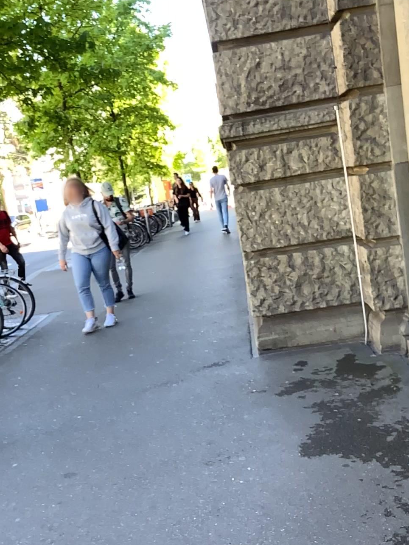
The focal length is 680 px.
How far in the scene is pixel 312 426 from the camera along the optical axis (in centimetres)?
364

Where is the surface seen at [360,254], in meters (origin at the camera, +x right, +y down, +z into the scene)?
(1.10, -0.13, 4.79)

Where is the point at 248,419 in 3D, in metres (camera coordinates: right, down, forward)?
(0.25, 0.85, 3.89)

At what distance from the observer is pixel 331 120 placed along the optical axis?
4951 mm

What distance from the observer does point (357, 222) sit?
15.7ft

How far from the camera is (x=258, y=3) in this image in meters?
4.82

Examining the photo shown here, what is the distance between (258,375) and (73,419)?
4.15 feet

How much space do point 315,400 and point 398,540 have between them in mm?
1592

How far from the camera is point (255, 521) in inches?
108

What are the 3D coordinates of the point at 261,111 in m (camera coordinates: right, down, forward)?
(0.41, -1.17, 4.95)

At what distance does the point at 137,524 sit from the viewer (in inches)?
114

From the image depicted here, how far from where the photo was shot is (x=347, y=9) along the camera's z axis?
4500mm

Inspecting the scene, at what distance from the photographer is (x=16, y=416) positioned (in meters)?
4.57

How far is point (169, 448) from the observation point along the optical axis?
3.67m
